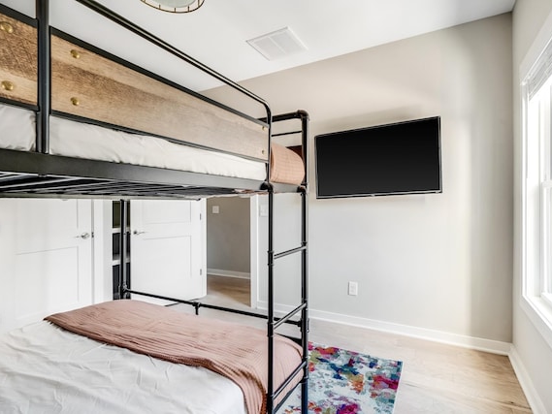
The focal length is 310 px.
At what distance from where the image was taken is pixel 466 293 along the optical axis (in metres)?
2.42

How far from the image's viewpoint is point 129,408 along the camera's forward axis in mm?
982

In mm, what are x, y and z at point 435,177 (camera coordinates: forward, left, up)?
(2394, -1263, 230)

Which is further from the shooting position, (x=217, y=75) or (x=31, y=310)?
(x=31, y=310)

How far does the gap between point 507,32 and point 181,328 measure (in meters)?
3.03

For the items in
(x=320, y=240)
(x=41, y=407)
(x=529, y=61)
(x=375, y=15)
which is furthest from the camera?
(x=320, y=240)

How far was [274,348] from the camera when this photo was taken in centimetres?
141

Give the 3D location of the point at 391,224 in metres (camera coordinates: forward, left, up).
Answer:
(2.71, -1.03, -0.16)

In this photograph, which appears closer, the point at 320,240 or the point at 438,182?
the point at 438,182

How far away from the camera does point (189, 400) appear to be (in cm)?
102

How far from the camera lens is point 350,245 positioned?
2.89 meters

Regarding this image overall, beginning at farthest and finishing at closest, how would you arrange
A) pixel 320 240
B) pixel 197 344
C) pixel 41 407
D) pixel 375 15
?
1. pixel 320 240
2. pixel 375 15
3. pixel 197 344
4. pixel 41 407

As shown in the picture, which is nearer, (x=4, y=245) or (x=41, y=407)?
(x=41, y=407)

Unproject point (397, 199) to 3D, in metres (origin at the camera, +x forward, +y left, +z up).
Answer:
(2.68, -1.08, 0.07)

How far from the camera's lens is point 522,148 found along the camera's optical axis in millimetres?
1976

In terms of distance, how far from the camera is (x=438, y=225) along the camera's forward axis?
252 centimetres

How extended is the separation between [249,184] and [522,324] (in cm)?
209

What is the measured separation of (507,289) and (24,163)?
2.88m

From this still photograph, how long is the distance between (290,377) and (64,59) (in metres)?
1.44

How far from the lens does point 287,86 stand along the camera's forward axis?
3232 millimetres

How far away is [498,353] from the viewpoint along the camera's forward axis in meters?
2.29

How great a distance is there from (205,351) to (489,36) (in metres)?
2.92

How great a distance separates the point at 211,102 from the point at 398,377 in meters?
2.03
